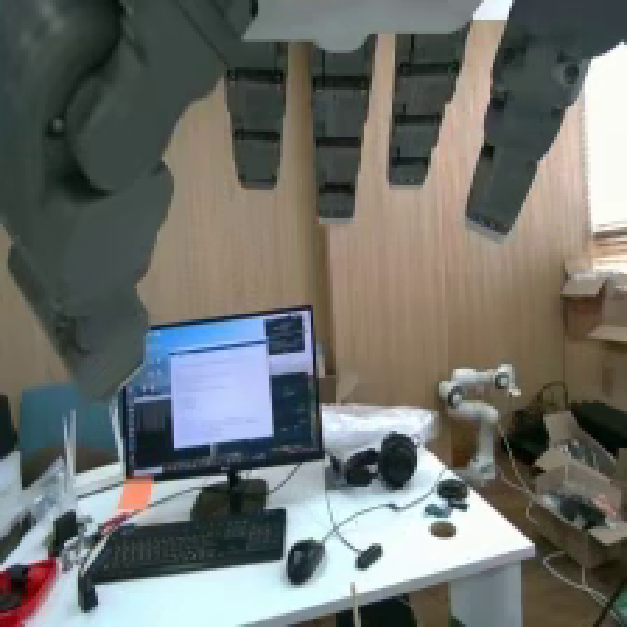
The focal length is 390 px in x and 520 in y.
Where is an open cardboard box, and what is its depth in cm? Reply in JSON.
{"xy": [564, 429], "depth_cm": 242.0}
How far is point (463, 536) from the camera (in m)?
0.845
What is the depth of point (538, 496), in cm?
203.9
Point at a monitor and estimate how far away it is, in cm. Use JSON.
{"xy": [225, 398], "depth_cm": 106.6}
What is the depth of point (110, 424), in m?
2.313
